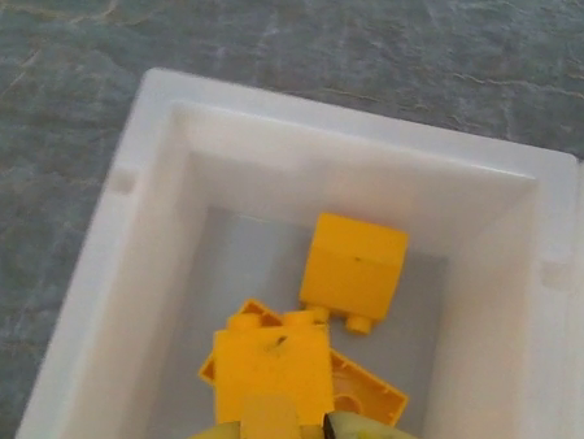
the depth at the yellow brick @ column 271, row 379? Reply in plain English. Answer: The range from the camera to the yellow brick @ column 271, row 379 is 5.3 in.
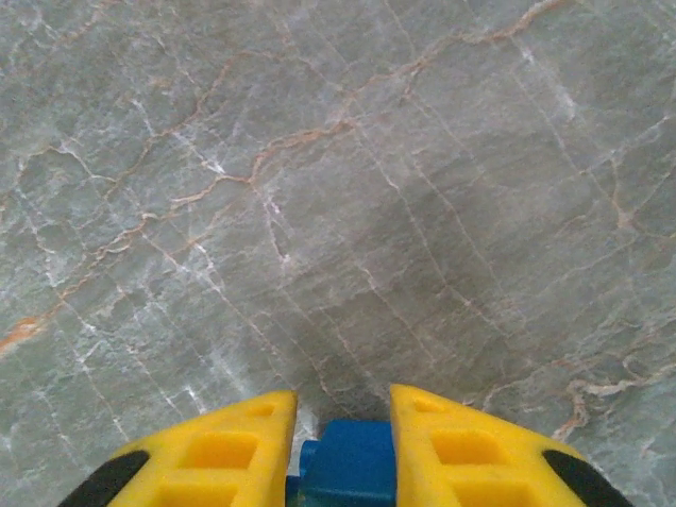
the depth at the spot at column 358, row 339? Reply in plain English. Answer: The range from the camera to the spot at column 358, row 339 is 4.3 in.
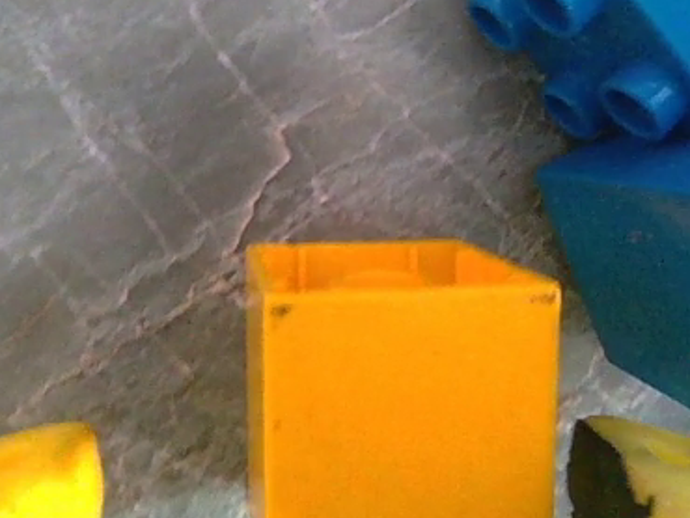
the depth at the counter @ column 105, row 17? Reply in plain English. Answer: The range from the camera to the counter @ column 105, row 17 is 3.7 in.
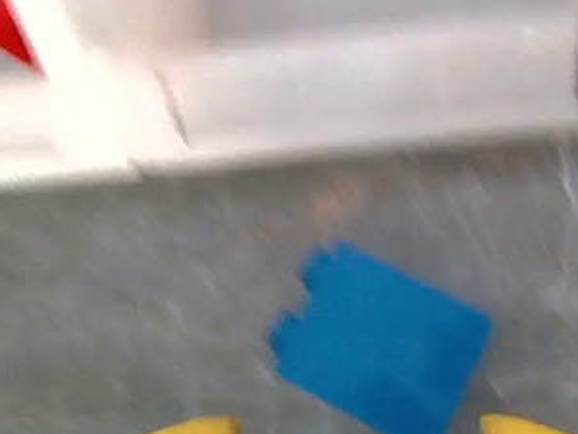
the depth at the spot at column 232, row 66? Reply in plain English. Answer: The range from the camera to the spot at column 232, row 66 is 6.5 in.
